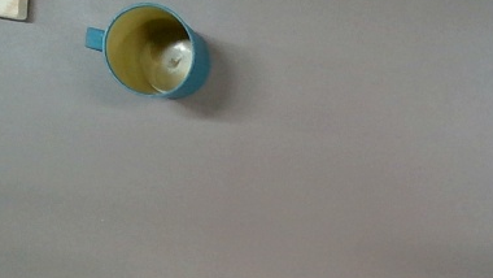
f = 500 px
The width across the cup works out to 10cm.
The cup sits 54cm from the camera.
